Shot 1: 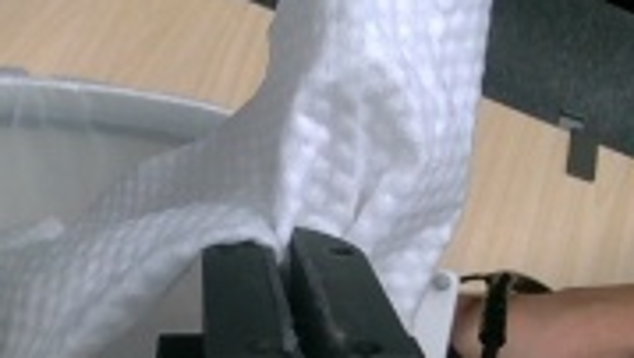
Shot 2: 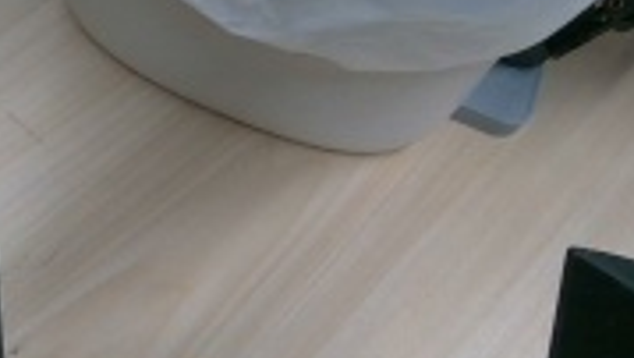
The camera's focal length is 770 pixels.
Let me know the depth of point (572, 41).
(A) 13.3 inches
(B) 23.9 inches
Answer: (A) 13.3 inches
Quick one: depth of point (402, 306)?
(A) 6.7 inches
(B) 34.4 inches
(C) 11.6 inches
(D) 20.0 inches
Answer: (C) 11.6 inches
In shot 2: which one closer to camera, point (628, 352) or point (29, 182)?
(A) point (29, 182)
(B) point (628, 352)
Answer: (B) point (628, 352)
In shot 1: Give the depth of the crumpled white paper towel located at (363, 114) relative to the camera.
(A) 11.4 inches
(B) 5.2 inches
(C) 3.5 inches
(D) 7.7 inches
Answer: (B) 5.2 inches
